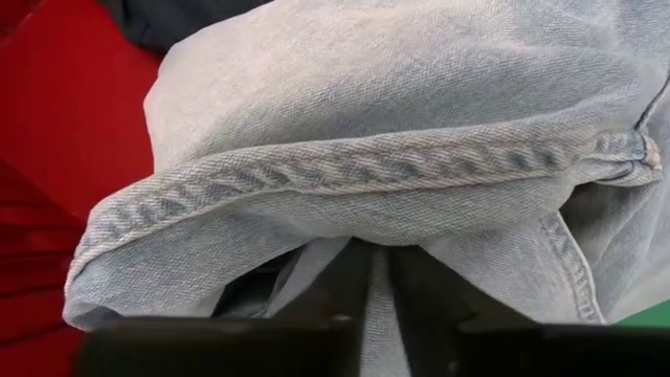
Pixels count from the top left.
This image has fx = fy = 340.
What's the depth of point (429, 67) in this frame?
0.084 m.

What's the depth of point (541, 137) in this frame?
0.083 m.

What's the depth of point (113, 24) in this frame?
0.321 m.

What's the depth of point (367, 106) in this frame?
0.085 m.

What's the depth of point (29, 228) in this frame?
0.256 m.

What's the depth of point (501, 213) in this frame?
0.088 m.

